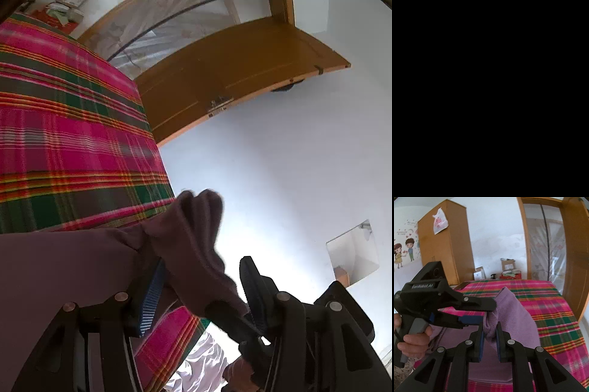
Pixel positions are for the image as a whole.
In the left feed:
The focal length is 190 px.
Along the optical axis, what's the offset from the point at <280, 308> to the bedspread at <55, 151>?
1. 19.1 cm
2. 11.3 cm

2

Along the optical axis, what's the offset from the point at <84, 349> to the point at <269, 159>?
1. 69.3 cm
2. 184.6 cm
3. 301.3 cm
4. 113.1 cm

4

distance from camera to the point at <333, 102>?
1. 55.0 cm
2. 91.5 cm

2

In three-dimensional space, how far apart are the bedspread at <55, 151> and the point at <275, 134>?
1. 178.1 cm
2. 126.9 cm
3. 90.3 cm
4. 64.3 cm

2

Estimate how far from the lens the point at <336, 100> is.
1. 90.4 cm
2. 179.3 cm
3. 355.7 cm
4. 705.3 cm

1

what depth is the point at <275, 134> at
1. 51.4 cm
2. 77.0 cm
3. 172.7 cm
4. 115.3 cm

4

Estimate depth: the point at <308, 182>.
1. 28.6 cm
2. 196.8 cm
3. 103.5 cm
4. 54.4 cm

3

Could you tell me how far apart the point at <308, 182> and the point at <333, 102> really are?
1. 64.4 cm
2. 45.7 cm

1

